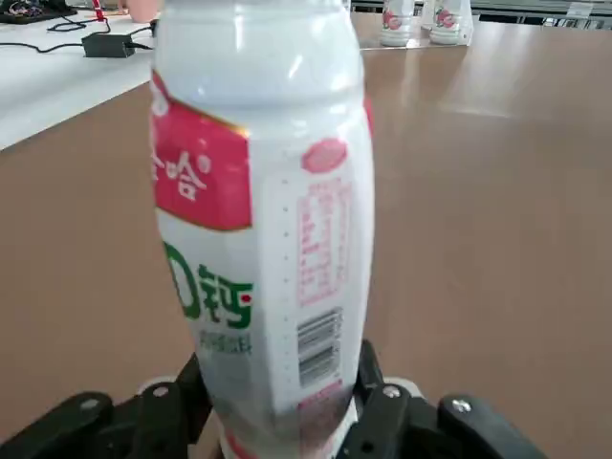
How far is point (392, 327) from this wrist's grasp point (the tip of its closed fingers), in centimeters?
9.2

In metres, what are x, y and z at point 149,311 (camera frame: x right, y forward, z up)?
(-0.099, 0.231, -0.048)

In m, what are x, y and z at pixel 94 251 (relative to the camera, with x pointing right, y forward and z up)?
(-0.159, 0.274, -0.012)

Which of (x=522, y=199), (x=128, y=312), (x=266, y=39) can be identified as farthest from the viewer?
(x=522, y=199)

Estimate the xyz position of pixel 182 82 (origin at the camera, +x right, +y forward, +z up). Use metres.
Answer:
(-0.023, 0.068, 0.028)

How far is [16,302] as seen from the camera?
235mm

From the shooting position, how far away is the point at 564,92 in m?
0.58

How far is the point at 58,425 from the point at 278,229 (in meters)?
0.08

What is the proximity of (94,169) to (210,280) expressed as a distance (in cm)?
35.0

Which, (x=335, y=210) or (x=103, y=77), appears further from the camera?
(x=103, y=77)

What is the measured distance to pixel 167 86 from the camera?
7.0 centimetres

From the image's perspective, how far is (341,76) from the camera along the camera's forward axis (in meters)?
0.07

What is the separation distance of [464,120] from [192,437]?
1.594ft

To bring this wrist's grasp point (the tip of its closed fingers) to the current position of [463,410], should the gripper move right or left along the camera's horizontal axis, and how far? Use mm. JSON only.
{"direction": "right", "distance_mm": 49}

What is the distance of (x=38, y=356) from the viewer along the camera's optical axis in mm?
206

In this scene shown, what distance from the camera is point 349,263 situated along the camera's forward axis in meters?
0.09

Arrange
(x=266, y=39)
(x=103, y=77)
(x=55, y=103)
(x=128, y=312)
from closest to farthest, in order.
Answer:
(x=266, y=39), (x=128, y=312), (x=55, y=103), (x=103, y=77)

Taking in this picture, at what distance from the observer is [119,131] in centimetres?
43.9

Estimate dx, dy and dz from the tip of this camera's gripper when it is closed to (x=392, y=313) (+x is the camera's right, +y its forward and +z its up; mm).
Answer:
(62, 78, 1)

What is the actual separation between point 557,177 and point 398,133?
173 mm

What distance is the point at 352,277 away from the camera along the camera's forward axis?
0.299ft

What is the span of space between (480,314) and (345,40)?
0.21 meters

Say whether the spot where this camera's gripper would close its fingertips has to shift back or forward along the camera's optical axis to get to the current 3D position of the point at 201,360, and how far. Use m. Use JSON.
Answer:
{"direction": "back", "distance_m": 0.046}

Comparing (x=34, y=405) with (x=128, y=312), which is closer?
(x=34, y=405)

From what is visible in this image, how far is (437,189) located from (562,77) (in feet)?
1.60

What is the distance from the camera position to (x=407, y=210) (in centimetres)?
32.0

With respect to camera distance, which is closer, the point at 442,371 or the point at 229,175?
the point at 229,175
